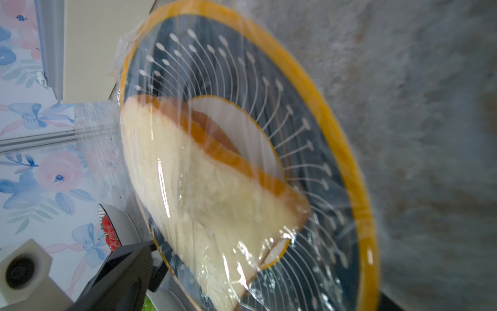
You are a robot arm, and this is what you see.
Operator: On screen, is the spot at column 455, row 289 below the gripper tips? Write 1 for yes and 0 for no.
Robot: 1.
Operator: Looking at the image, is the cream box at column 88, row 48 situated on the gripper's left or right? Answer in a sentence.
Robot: The lateral correction needed for the cream box at column 88, row 48 is to the left.
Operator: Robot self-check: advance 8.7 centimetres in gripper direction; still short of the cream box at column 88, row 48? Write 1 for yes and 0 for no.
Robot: 1
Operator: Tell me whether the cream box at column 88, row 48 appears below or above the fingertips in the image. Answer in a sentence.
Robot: The cream box at column 88, row 48 appears above the fingertips in the image.
